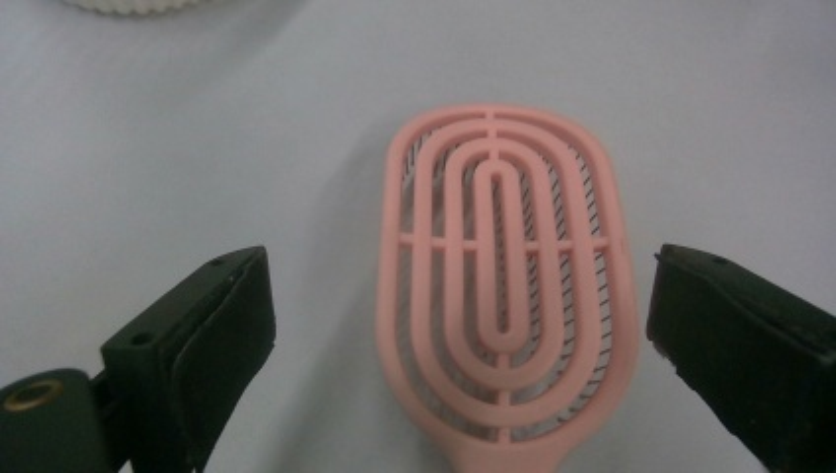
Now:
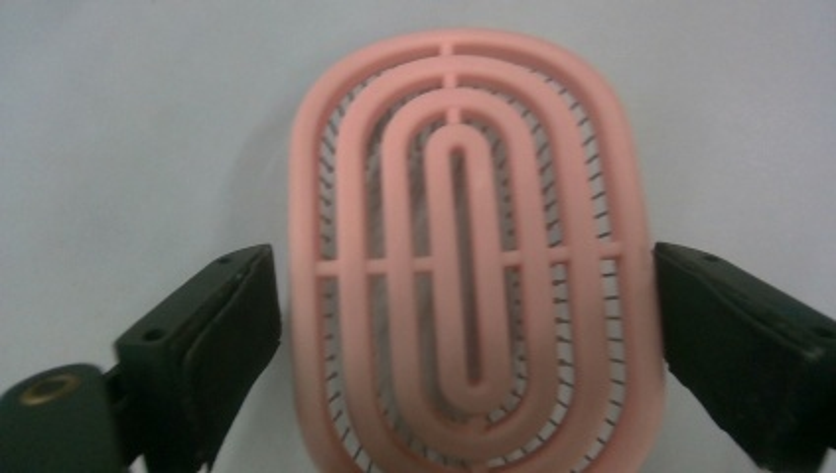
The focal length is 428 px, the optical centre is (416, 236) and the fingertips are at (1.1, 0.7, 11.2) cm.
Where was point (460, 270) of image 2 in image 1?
[495, 250]
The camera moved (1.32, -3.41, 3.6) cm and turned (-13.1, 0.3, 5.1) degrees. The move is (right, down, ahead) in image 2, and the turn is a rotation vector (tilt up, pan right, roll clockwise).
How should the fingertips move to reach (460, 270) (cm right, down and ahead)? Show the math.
Same point in image 1: (495, 250)
Lens distortion: small
Without the rotation = (495, 250) rotated by (13.1, -0.3, -5.1) degrees = (491, 144)
Parallax in y = 144 - 270 = -126 px
Pixels from centre = 144 - 236 = -92 px
Depth = (focal length * move down - pixels from centre * move ahead) / parallax = (428 * (-3.41) - (-92) * 3.6) / (-126) = (-1459.48 - (-331.2)) / (-126) = -1128.28 / (-126) = 9.0 cm
Right of the camera = (x - centre x) * depth / focal length = (460 - 416) * 9.0 / 428 = 0.9 cm
Down from the camera = (y - centre y) * depth / focal length = (270 - 236) * 9.0 / 428 = 0.7 cm
Offset = (right, down, depth) - fingertips = (0.9, 0.7, 9.0) - (1.1, 0.7, 11.2) = (-0.2, 0.0, -2.2) cm
Is that point where the fingertips would close? yes
